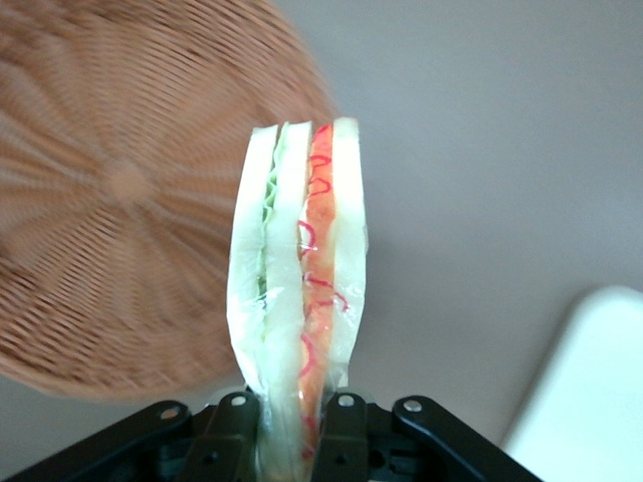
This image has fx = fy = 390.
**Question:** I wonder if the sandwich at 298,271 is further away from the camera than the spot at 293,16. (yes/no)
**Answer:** No

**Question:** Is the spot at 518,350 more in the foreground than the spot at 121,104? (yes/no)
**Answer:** No

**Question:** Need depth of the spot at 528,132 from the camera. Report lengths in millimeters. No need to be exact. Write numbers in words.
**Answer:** Two hundred eighty-nine millimetres

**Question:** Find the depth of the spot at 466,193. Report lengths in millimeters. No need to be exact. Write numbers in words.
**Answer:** Two hundred ninety-six millimetres

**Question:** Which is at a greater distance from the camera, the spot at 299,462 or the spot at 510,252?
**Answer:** The spot at 510,252

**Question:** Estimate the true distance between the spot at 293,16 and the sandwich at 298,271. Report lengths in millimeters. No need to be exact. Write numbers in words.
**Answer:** Two hundred twenty millimetres

